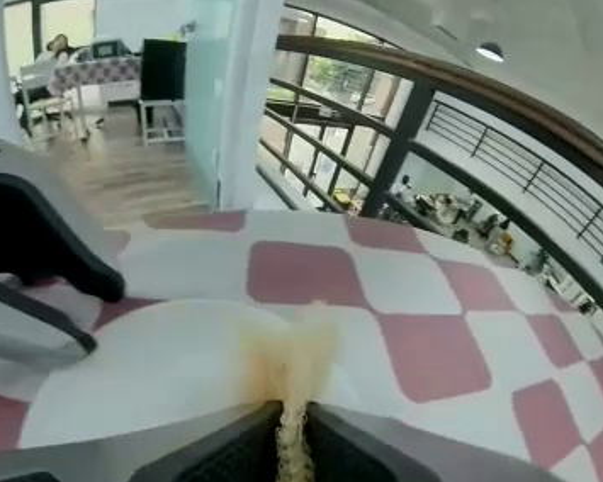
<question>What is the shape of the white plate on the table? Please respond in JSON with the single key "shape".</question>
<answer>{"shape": "round"}</answer>
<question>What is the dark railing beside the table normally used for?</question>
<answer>Preventing falls</answer>
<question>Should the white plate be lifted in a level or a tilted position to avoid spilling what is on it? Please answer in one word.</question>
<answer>Level</answer>
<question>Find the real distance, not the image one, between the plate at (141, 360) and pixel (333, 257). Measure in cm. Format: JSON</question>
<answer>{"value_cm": 15.0}</answer>
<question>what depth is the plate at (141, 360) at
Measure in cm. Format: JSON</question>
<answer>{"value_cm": 10.2}</answer>
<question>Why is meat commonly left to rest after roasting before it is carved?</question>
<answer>Resting helps the meat retain its juices when it is cut.</answer>
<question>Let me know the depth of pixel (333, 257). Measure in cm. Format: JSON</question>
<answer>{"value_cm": 20.2}</answer>
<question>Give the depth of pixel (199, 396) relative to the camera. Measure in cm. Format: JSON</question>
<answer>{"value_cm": 9.9}</answer>
